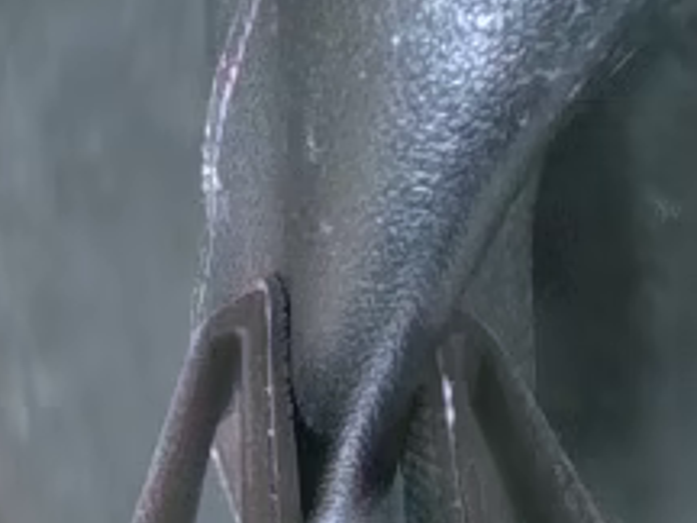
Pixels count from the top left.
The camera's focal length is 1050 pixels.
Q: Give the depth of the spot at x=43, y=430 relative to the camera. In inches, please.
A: Its depth is about 8.8 in.
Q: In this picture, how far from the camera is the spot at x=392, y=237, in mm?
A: About 121 mm from the camera.
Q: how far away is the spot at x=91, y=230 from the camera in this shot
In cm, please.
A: About 19.1 cm from the camera.
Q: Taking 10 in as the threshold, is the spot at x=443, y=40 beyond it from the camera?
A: No.
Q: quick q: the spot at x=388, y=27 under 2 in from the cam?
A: No.
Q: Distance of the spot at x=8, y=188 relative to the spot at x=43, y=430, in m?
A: It comes to 0.061 m.
